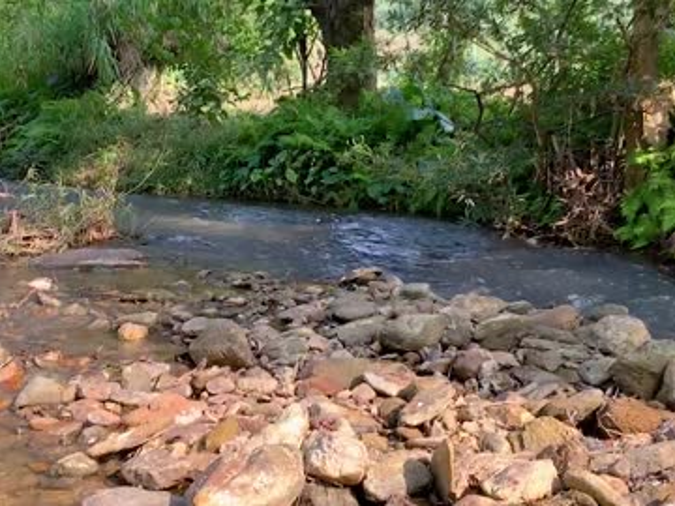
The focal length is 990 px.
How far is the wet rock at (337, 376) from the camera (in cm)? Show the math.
Opposite edges: (300, 372), (363, 372)
Actual size ≈ 33.0 cm
Apparent size = 363 - 300 = 63 px
Distance = focal length · actual size / apparent size = 990 · 33.0 / 63 = 518.6 cm
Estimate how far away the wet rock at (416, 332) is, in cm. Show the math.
Opposite edges: (379, 334), (445, 329)
Actual size ≈ 37.6 cm
Apparent size = √((445 - 379)² + (334 - 329)²) = 66 px
Distance = focal length · actual size / apparent size = 990 · 37.6 / 66 = 564.0 cm
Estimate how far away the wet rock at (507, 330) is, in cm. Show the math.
Opposite edges: (475, 329), (532, 329)
Actual size ≈ 32.7 cm
Apparent size = 532 - 475 = 57 px
Distance = focal length · actual size / apparent size = 990 · 32.7 / 57 = 567.9 cm
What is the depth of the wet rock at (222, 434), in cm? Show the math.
Opposite edges: (204, 447), (239, 420)
Actual size ≈ 18.6 cm
Apparent size = √((239 - 204)² + (447 - 420)²) = 44 px
Distance = focal length · actual size / apparent size = 990 · 18.6 / 44 = 418.5 cm
